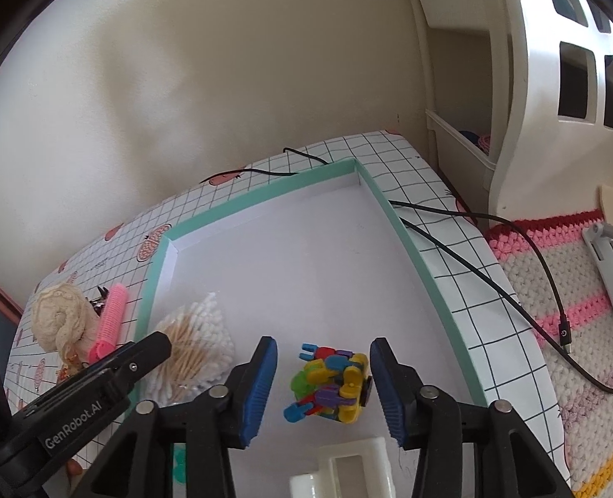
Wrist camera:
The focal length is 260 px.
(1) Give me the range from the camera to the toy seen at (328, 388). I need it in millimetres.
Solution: about 106 millimeters
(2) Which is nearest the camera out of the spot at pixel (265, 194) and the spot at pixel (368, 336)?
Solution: the spot at pixel (368, 336)
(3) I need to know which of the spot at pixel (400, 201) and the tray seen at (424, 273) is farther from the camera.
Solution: the spot at pixel (400, 201)
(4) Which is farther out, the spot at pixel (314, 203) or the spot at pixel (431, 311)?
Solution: the spot at pixel (314, 203)
